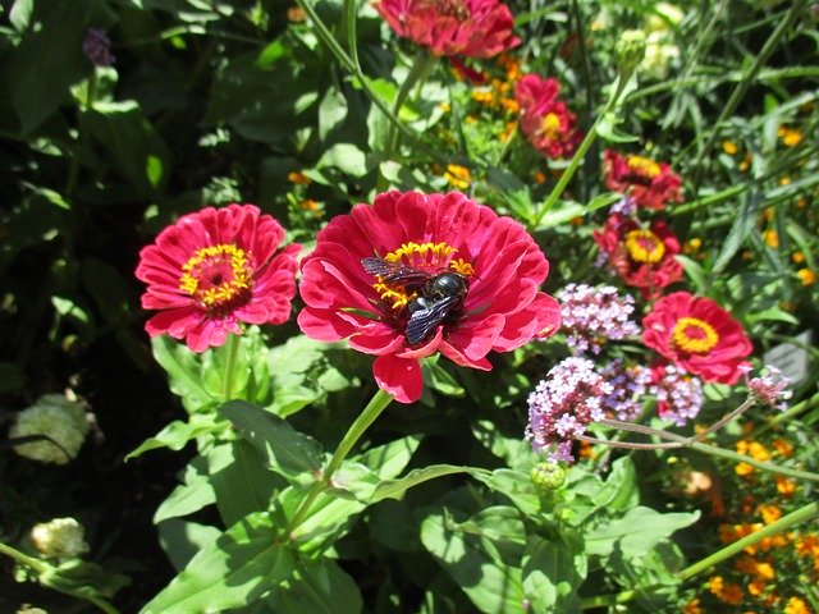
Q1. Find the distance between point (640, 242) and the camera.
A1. 473mm

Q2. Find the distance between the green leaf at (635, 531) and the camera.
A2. 386mm

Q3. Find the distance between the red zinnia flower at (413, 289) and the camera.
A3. 319mm

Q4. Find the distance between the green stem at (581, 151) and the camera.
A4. 399mm

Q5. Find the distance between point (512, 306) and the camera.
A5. 308mm

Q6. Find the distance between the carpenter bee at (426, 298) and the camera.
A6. 312mm

